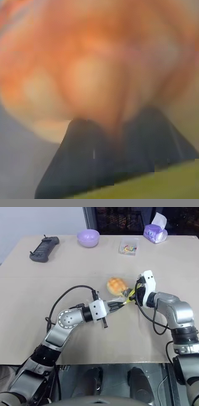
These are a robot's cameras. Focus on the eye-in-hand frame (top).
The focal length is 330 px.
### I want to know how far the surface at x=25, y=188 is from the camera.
Somewhere near 6.4 inches.

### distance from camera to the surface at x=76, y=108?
Around 4.0 inches.

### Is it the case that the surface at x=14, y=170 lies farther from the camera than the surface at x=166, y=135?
yes

